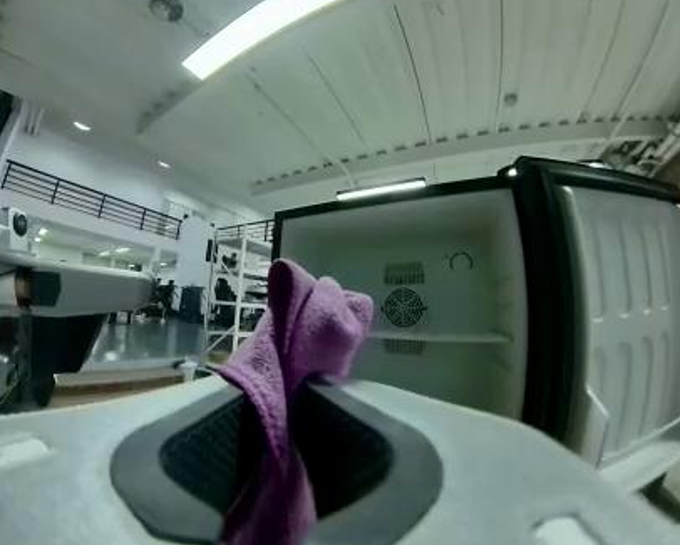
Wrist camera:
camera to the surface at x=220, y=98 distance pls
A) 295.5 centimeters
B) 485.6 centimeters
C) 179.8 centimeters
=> C
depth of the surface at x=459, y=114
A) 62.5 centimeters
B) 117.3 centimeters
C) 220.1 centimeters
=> C
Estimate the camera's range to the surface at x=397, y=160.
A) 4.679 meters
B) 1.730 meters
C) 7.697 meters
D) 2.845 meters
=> D
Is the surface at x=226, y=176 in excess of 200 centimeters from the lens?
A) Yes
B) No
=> A
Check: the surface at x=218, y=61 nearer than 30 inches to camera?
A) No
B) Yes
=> A
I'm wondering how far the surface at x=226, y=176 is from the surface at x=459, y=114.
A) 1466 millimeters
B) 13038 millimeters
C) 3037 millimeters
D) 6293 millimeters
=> C
